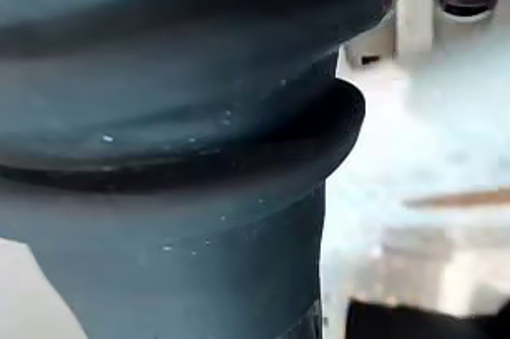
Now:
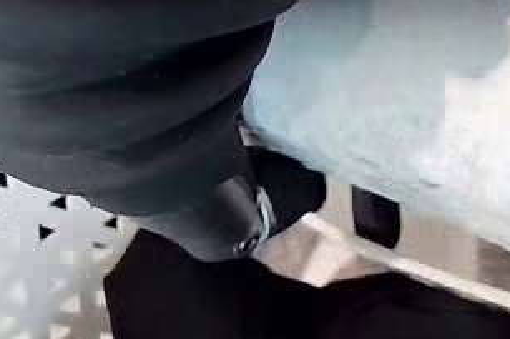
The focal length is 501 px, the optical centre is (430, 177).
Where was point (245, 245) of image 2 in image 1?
on the gripper
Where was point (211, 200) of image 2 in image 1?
on the gripper
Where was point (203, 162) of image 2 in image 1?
on the gripper
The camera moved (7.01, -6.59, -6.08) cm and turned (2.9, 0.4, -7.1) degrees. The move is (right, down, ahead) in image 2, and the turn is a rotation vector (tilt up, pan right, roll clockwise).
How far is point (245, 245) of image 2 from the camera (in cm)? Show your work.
Same point in image 1: it moves with the camera, so can't triangulate
Estimated depth ≈ 9.3 cm
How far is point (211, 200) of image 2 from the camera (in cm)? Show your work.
Same point in image 1: it moves with the camera, so can't triangulate
Estimated depth ≈ 7.4 cm
